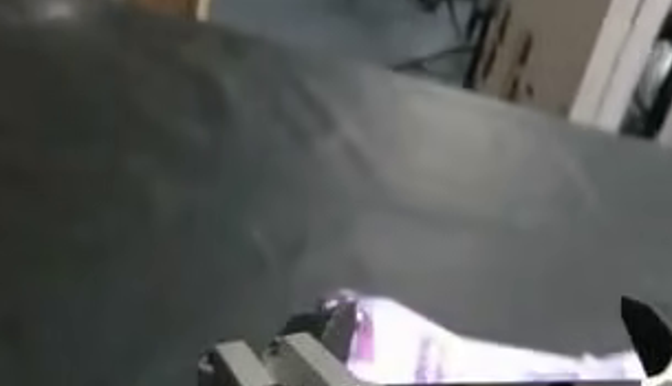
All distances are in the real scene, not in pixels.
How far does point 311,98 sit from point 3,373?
293mm

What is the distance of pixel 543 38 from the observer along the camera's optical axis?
1.582 m

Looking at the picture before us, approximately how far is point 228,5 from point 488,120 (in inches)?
98.35

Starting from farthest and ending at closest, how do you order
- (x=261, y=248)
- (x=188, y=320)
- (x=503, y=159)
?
(x=503, y=159) → (x=261, y=248) → (x=188, y=320)

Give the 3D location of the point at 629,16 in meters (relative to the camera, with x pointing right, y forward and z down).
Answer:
(0.537, 1.246, -0.323)

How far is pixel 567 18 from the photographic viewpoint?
1.440 metres

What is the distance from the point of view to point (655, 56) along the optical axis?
2883 mm

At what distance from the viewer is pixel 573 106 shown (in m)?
1.352

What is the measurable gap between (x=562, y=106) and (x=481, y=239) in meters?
1.045

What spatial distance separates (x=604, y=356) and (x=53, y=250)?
10.76 inches

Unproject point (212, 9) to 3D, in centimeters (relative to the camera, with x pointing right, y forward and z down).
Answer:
(-45.8, 284.0, -69.9)

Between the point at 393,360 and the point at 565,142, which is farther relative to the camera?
the point at 565,142

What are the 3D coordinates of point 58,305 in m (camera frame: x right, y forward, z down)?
(-0.113, 0.328, 0.046)

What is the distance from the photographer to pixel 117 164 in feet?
1.378

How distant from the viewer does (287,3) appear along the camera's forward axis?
122.43 inches

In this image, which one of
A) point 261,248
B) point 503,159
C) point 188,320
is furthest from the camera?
point 503,159

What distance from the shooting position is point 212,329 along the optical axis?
334 millimetres

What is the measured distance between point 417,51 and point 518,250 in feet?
8.731

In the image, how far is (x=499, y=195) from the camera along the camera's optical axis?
0.484 metres

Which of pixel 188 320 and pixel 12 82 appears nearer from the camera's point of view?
pixel 188 320

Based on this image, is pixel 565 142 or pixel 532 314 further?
pixel 565 142

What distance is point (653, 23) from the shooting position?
49.16 inches

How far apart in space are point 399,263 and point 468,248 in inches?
1.97
